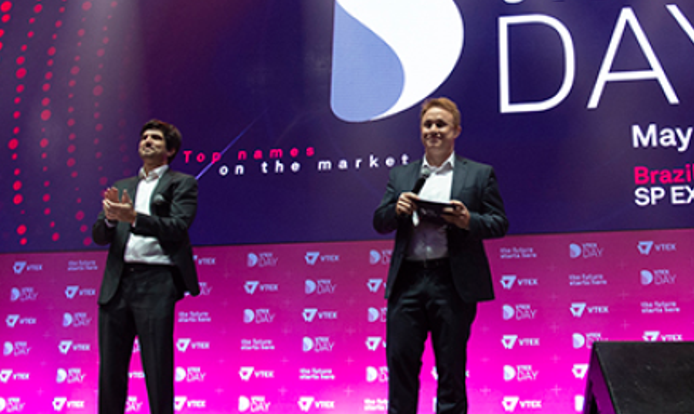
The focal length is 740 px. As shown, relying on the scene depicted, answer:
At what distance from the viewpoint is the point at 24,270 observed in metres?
4.28

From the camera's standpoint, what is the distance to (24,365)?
4.15 meters

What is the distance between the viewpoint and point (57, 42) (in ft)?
15.4

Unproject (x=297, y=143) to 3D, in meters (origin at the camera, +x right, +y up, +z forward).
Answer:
(-0.29, 0.37, 4.34)

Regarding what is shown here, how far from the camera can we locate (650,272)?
4006 mm

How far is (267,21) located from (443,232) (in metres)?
2.41

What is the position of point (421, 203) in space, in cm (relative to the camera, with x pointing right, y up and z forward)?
(25, 1, 252)

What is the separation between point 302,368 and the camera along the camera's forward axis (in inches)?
158

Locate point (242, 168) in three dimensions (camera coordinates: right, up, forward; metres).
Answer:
(-0.62, 0.22, 4.32)

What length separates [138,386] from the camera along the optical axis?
4041 millimetres

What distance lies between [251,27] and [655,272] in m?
2.68

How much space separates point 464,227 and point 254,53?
2432 millimetres

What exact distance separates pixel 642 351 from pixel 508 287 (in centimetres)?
255

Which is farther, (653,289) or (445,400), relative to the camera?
(653,289)

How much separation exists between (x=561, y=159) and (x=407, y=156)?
831 mm

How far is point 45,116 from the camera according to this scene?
4528 millimetres

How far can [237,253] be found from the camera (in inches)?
166

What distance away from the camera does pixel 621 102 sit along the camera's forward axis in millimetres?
4244

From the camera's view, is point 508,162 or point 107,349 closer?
point 107,349

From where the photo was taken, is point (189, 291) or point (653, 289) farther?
point (653, 289)

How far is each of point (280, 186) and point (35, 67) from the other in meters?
1.83
